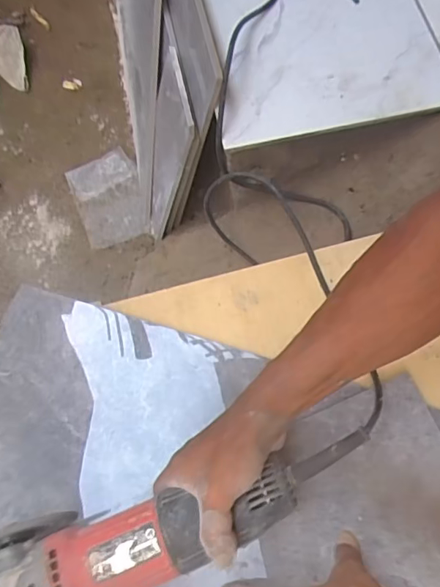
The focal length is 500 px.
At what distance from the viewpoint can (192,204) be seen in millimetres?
831

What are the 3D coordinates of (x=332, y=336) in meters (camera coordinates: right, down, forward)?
(0.082, 0.031, 0.353)

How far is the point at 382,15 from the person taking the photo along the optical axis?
64.0 centimetres

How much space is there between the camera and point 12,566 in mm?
399

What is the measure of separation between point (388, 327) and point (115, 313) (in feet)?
1.005

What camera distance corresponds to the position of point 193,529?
0.377 m

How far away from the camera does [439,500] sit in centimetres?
42.8

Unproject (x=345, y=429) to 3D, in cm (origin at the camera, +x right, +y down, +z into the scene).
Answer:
(11.9, 12.7, 46.0)

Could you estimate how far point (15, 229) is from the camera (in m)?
0.872

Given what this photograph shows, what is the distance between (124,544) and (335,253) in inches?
13.63

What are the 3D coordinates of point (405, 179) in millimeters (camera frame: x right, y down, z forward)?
(234, -144, 603)

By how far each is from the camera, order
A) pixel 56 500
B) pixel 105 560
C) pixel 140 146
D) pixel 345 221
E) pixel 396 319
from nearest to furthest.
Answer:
pixel 396 319 < pixel 105 560 < pixel 56 500 < pixel 345 221 < pixel 140 146

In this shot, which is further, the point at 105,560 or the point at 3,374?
the point at 3,374

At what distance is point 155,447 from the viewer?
19.22 inches

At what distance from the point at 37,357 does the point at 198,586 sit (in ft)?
0.884

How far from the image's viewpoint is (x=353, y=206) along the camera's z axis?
0.626 metres

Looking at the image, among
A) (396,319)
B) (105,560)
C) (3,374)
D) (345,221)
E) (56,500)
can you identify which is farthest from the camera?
(345,221)

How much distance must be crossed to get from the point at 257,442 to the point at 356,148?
0.431 m

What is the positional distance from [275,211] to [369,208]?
130 mm

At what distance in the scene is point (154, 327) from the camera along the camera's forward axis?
0.535m

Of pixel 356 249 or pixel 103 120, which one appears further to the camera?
pixel 103 120

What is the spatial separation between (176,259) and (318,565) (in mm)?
470

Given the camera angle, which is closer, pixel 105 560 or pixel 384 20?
pixel 105 560
